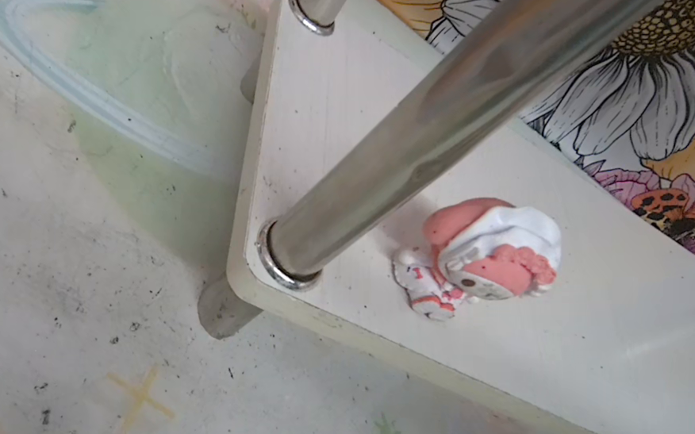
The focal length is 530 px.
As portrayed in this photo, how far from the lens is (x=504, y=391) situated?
0.264 meters

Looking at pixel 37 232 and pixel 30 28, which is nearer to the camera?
pixel 37 232

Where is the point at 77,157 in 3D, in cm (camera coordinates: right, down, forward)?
(-13.5, -2.8, 24.6)

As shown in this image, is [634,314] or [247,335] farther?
[634,314]

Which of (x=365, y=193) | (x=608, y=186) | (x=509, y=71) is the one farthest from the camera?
(x=608, y=186)

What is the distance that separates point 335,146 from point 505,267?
0.097 metres

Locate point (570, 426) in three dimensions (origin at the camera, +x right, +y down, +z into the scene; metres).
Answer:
(0.106, 0.098, 0.288)

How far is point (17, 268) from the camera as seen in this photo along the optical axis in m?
0.202

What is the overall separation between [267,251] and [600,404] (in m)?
0.208

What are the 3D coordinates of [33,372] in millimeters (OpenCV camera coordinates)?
(-124, 57, 188)

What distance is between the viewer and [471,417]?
0.342m

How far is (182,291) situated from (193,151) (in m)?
0.085

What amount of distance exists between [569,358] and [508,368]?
58 mm

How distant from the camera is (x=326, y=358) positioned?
11.40 inches

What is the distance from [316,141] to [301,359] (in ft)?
0.346

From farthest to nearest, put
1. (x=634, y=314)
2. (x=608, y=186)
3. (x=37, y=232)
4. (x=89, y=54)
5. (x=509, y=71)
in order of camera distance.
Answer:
(x=608, y=186), (x=634, y=314), (x=89, y=54), (x=37, y=232), (x=509, y=71)

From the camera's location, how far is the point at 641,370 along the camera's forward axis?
0.359 meters

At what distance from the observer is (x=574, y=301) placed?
1.143 ft

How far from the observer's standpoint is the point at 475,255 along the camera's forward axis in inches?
8.63

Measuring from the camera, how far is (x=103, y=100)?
27.3 cm

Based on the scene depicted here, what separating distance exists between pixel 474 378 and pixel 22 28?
0.916ft

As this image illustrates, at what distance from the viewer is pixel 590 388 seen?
12.30 inches

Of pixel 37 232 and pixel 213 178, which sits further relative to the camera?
pixel 213 178
